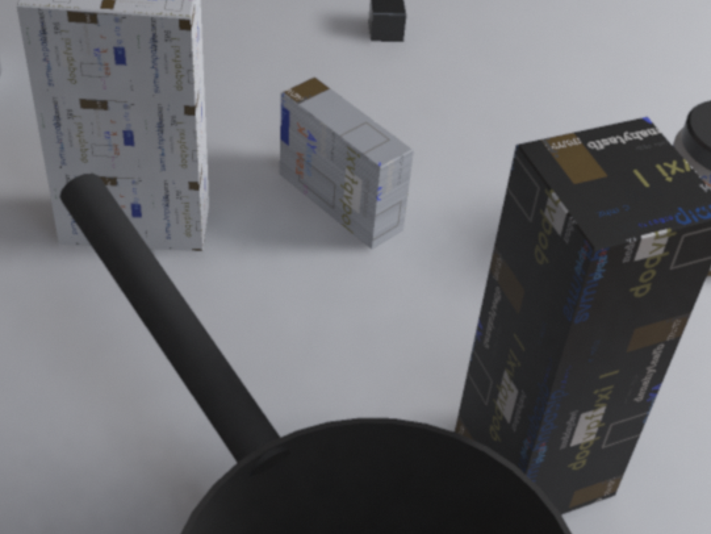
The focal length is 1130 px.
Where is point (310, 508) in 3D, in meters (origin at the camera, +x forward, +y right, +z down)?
(0.540, -0.021, 0.115)

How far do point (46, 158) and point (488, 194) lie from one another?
0.927 feet

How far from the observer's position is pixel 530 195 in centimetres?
46.6

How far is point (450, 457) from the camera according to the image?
510mm

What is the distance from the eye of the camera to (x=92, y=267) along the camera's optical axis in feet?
2.25

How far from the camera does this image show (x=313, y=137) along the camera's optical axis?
702 mm

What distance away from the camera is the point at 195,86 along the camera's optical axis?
61.4cm

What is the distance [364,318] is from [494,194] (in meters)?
0.15

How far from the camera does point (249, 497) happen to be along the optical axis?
0.50m

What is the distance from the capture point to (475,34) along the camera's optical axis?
884 millimetres

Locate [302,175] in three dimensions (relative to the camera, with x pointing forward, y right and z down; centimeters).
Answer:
(73.3, -3.4, -5.9)

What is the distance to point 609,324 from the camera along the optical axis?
0.47 meters

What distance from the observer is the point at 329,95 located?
0.71 metres

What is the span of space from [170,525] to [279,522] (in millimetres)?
66

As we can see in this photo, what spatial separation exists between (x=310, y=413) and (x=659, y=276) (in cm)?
23.5

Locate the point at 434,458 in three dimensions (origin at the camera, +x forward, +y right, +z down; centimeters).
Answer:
(51.5, 3.6, 8.7)
